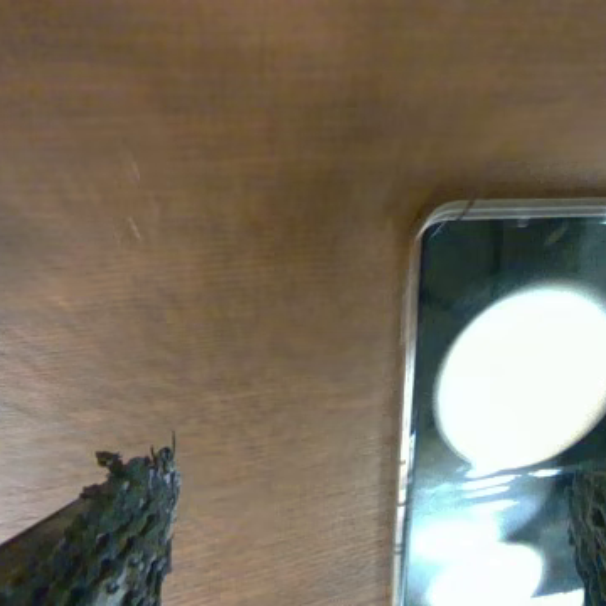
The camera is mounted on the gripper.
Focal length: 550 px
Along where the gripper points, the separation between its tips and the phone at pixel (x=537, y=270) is 5.6 centimeters.
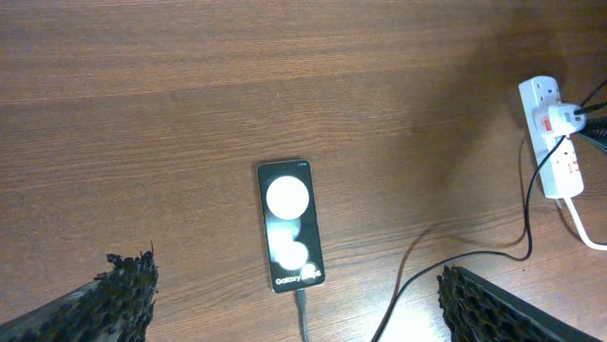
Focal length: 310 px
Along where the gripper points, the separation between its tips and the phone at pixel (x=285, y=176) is 29.2 centimeters.
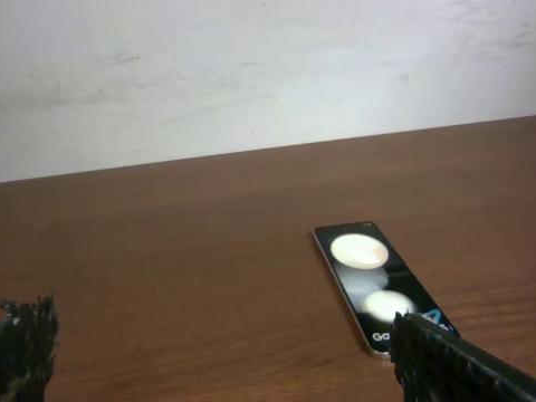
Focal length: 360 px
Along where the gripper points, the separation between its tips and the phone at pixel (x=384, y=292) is 18.3 centimeters.
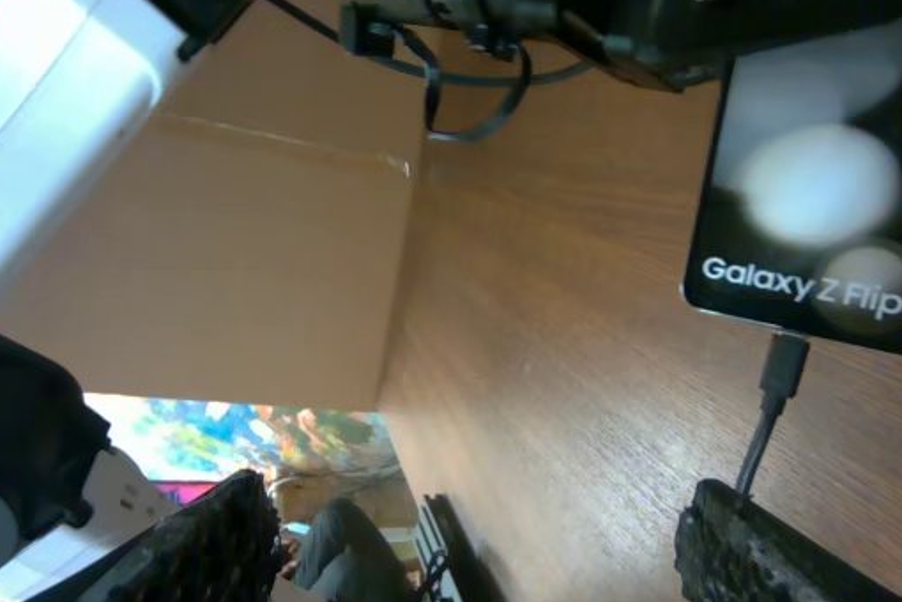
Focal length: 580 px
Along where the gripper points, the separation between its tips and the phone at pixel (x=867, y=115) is 9.1 centimeters.
